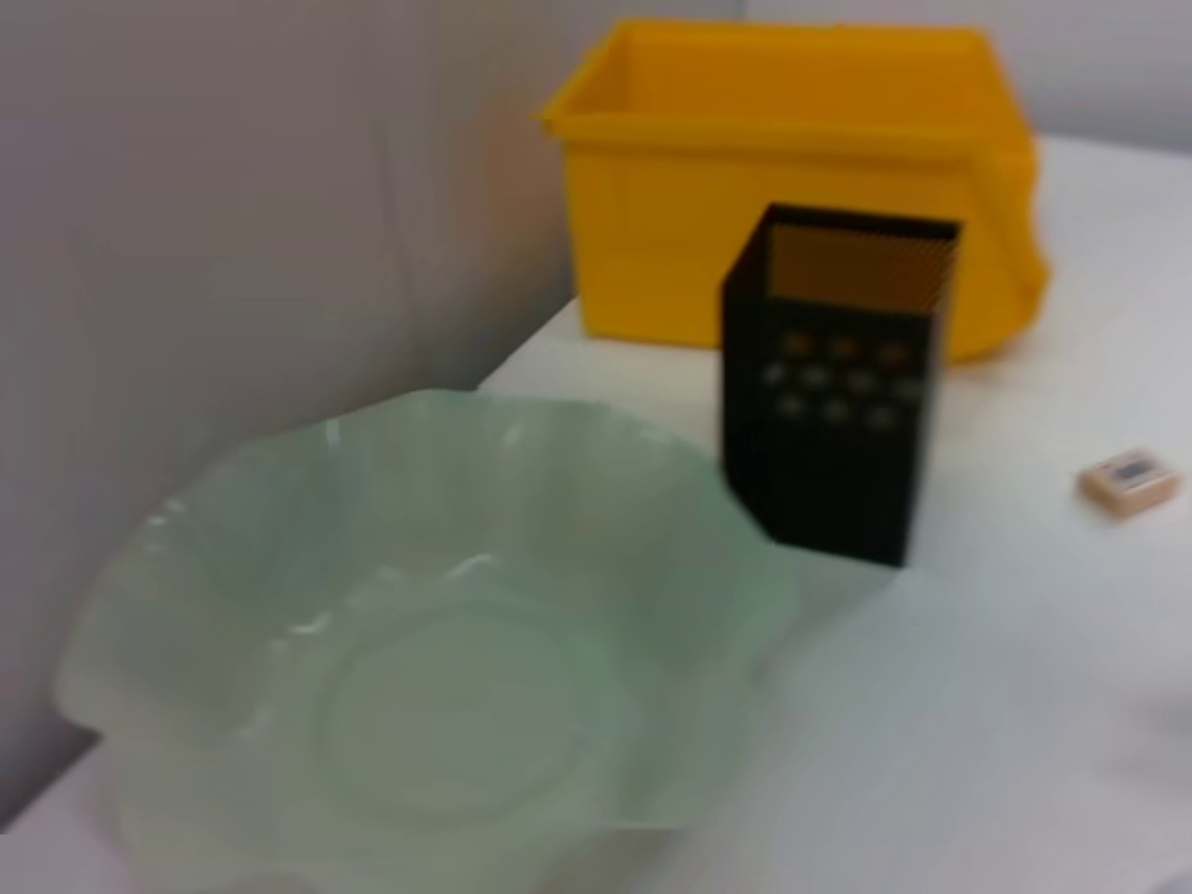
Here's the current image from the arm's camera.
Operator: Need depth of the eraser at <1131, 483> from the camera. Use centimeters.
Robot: It's about 43.4 centimeters away.
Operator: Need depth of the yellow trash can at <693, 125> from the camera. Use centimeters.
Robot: It's about 47.0 centimeters away.
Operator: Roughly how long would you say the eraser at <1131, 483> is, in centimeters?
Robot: Looks like 3.1 centimeters.
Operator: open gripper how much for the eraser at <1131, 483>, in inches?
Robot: Approximately 0.9 inches.
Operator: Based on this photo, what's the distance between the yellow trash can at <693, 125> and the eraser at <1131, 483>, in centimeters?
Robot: Just about 22.2 centimeters.
